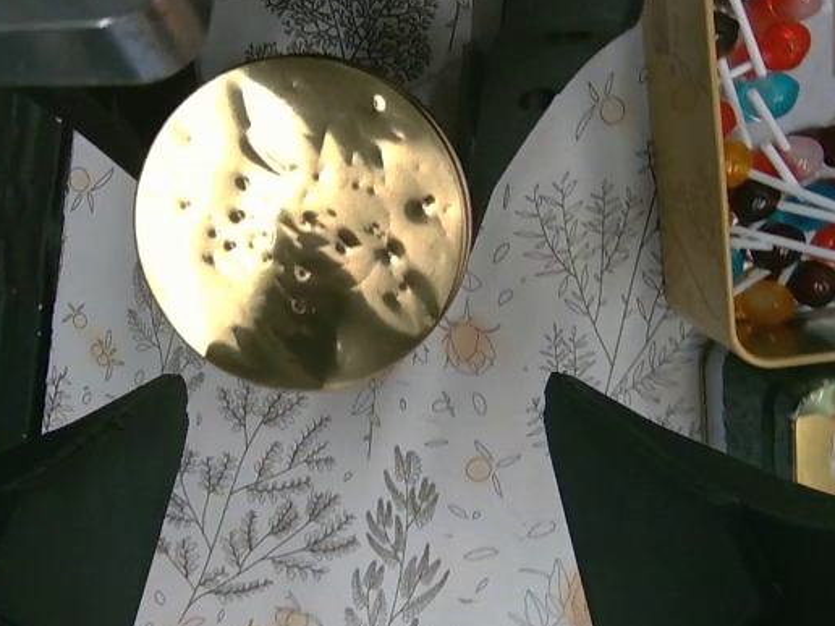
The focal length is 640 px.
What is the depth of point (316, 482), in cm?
24.2
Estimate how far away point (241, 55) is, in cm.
21.2
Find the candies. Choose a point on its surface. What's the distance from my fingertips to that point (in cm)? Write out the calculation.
Where the fingertips would meet: at (365, 389), depth ~ 14.9 cm
Candies: at (784, 59), depth ~ 18.3 cm
Ahead = object depth - fingertip depth = 18.3 - 14.9 = 3.4 cm
Right of the fingertips ~ 12.1 cm
Down from the fingertips ~ -9.1 cm
Distance = sqrt(ahead**2 + right**2 + down**2) = sqrt(3.4**2 + 12.1**2 + (-9.1)**2) = 15.5 cm
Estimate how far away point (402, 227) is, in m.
0.15
